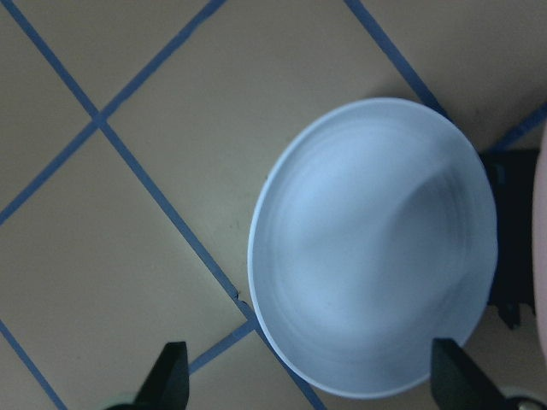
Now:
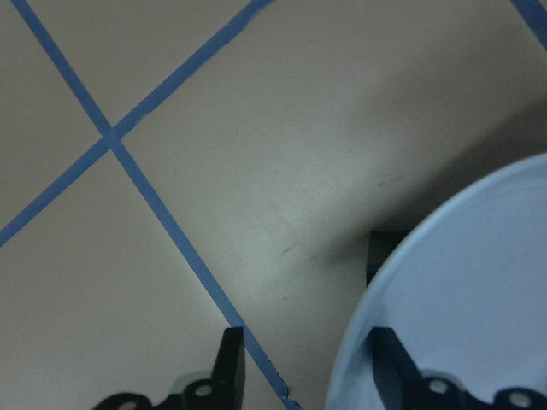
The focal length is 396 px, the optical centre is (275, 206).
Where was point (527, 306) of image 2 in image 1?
[375, 203]
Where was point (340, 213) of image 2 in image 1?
[263, 160]
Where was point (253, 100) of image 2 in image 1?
[199, 86]
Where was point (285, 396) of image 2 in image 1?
[236, 297]
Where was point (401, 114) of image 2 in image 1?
[296, 90]
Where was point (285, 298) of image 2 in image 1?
[230, 224]
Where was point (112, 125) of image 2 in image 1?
[99, 110]
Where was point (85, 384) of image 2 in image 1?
[86, 308]
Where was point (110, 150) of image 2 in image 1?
[99, 129]
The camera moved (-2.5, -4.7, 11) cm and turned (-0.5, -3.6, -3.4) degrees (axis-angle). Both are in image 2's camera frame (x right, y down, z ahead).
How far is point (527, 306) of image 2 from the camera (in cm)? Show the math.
Same point in image 1: (375, 203)
Lens distortion: small
Corrected for the turn = (375, 203) rotated by (0.5, 3.6, 3.4) degrees = (402, 206)
Shift in x = 402 − 527 = -125 px
Pixels from centre = 402 − 275 = 127 px
Depth = (focal length × move right − pixels from centre × move ahead) / shift = (396 × (-2.5) − 127 × 11) / (-125) = (-990 − 1397) / (-125) = -2387 / (-125) = 19.1 cm
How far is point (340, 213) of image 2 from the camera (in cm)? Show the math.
Same point in image 1: (263, 160)
Lens distortion: small
Corrected for the turn = (263, 160) rotated by (0.5, 3.6, 3.4) degrees = (291, 157)
Shift in y = 157 − 213 = -56 px
Pixels from centre = 157 − 206 = -49 px
Depth = (focal length × move down − pixels from centre × move ahead) / shift = (396 × (-4.7) − (-49) × 11) / (-56) = (-1861.2 − (-539)) / (-56) = -1322.2 / (-56) = 23.6 cm
